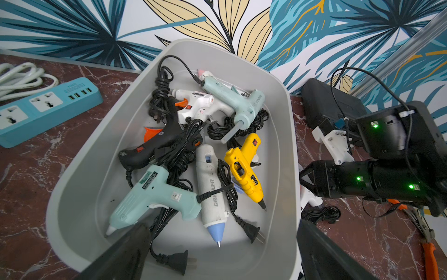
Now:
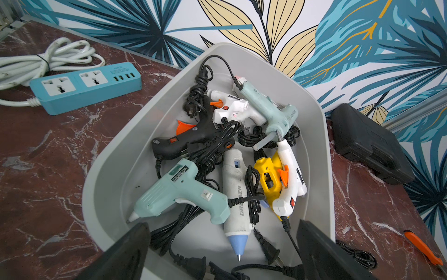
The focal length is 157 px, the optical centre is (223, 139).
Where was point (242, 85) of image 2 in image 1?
[203, 81]
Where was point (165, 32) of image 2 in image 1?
[118, 38]
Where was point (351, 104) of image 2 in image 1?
[318, 78]
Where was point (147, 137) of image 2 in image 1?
[113, 150]
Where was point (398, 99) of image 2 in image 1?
[359, 65]
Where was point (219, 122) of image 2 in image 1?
[184, 122]
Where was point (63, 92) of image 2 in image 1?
[14, 122]
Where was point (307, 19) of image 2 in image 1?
[258, 2]
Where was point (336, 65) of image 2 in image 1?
[296, 43]
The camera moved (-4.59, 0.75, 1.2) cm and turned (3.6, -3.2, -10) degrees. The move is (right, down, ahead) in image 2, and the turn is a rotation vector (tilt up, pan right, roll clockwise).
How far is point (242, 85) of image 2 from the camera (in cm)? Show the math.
In image 1: (203, 81)
Lens distortion: small
Corrected for the turn = (203, 81) rotated by (-3.6, 3.2, 10) degrees = (221, 90)
Parallax in x = 221 - 242 = -21 px
Pixels from centre = 221 - 223 = -2 px
Depth = (focal length · move right - pixels from centre · move ahead) / parallax = (157 · (-4.59) - (-2) · 1.2) / (-21) = (-720.63 - (-2.4)) / (-21) = -718.23 / (-21) = 34.2 cm
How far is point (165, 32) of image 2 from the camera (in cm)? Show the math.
In image 1: (118, 38)
Lens distortion: small, but non-square pixels can throw off triangulation
Depth by eye ≈ 38.8 cm
